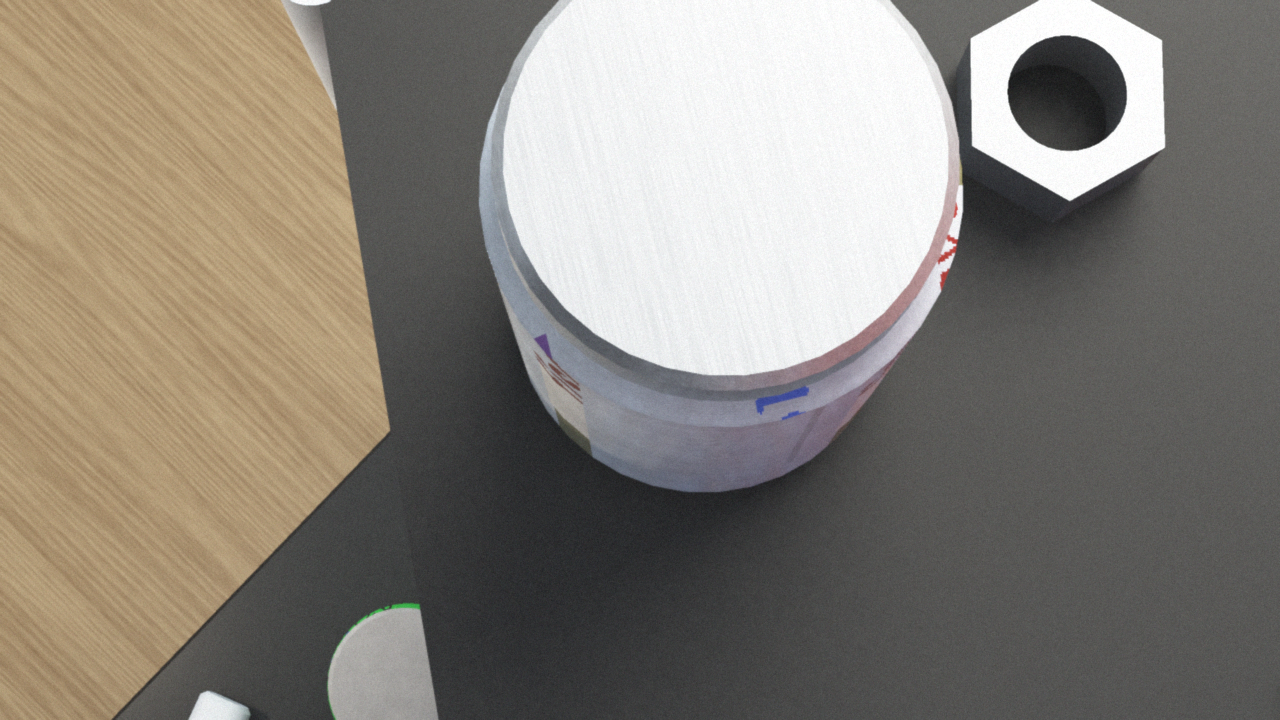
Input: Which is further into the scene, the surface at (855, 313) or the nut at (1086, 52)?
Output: the nut at (1086, 52)
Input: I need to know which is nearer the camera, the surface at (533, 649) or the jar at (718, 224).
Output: the jar at (718, 224)
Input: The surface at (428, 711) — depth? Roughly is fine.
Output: 92cm
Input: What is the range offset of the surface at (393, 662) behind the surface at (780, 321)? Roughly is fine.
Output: 60cm
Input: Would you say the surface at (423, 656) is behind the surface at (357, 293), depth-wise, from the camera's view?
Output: no
